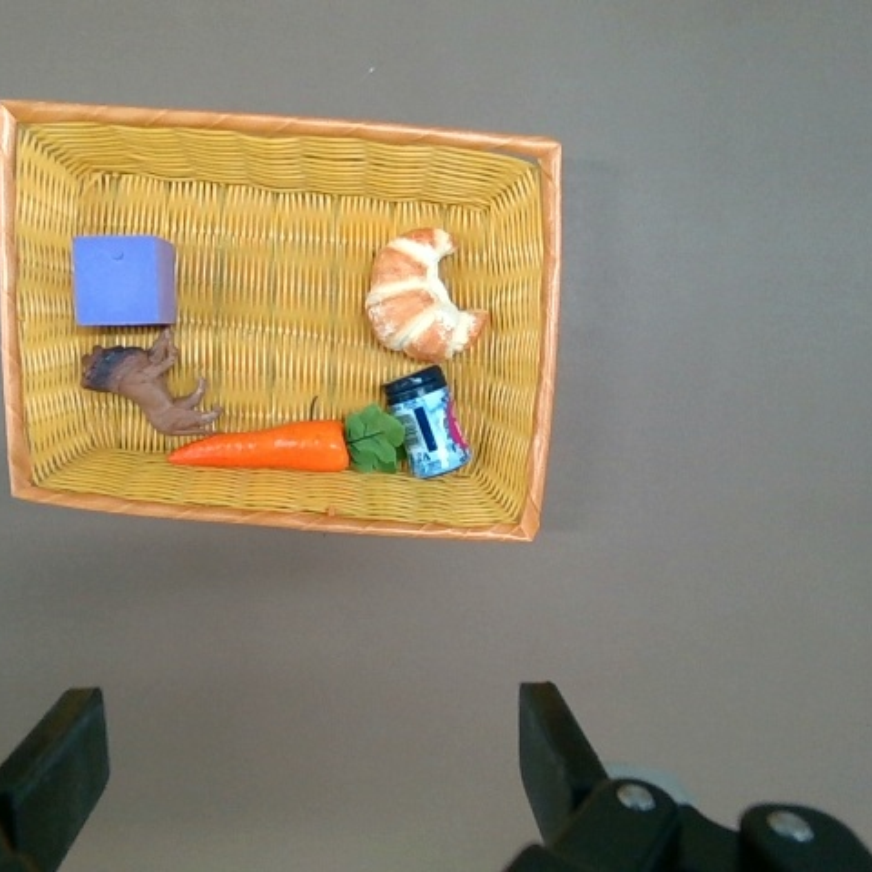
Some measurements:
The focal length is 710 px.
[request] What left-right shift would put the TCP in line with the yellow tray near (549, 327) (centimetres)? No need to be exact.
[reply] Right by 15 centimetres
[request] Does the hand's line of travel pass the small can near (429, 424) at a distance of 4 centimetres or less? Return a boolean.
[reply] False
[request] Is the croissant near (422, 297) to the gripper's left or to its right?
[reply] Right
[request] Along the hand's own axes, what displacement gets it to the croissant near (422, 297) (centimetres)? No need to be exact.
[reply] Right by 6 centimetres, up by 12 centimetres, forward by 37 centimetres
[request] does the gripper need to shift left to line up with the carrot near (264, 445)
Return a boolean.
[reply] True
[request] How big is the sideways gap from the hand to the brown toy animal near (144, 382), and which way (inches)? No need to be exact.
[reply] Left by 6 inches
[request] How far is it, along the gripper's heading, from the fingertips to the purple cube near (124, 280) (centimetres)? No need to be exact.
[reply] 35 centimetres
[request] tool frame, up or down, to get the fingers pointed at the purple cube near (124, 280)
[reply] Up
